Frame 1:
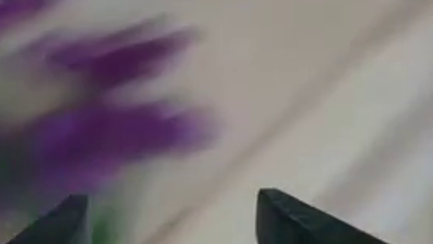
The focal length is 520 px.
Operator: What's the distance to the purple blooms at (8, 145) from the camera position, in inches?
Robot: 8.6
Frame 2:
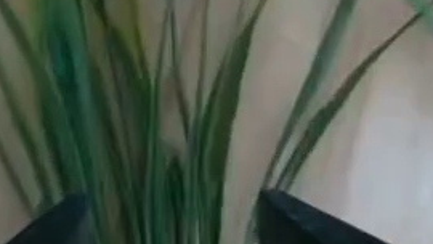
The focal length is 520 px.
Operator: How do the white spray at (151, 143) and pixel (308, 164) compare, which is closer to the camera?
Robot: white spray at (151, 143)
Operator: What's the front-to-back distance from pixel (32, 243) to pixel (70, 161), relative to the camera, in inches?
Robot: 2.6
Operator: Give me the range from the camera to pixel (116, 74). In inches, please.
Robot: 6.2
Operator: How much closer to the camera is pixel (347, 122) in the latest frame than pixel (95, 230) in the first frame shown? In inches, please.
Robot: 1.5
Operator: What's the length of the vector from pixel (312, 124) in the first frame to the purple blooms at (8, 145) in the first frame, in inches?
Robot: 6.2
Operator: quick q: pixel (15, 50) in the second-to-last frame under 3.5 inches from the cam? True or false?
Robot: False.
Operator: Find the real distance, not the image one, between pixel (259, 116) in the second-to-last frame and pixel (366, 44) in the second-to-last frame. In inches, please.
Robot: 3.0
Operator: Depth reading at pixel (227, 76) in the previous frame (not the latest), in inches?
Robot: 10.4
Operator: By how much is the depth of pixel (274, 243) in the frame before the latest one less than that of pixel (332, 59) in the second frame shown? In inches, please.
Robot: 4.2
